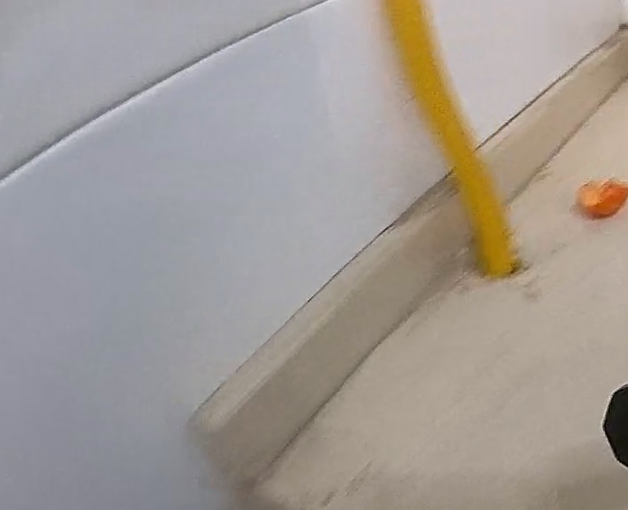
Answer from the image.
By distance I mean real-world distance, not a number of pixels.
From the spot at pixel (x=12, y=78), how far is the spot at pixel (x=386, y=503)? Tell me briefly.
It's about 0.21 metres.
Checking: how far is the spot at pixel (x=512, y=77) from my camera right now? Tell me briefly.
Roughly 0.44 metres from the viewpoint.
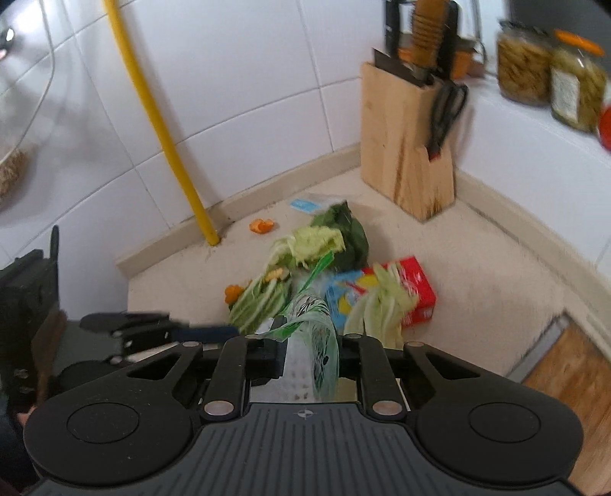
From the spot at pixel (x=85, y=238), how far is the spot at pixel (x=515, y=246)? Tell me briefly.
It's about 0.66 metres.
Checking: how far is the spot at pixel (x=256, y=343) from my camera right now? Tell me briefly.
Roughly 0.10 metres from the viewpoint.
